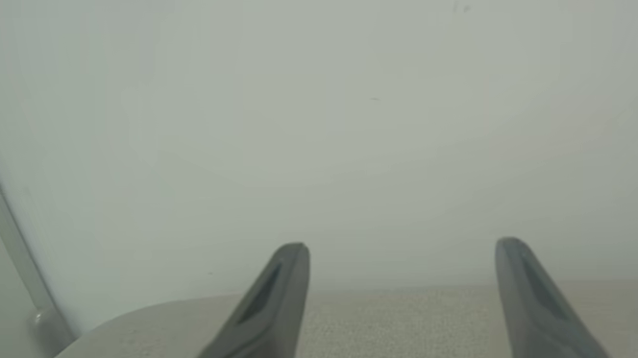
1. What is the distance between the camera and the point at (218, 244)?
Looks like 0.70 meters.
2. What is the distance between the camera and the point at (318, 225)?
Looks like 0.64 meters.
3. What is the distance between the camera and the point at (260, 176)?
Looks like 0.64 meters.
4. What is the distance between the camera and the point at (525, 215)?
Looks like 0.55 meters.
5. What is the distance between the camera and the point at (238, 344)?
Looks like 0.08 meters.
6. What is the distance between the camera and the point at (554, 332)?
Looks like 0.07 meters.
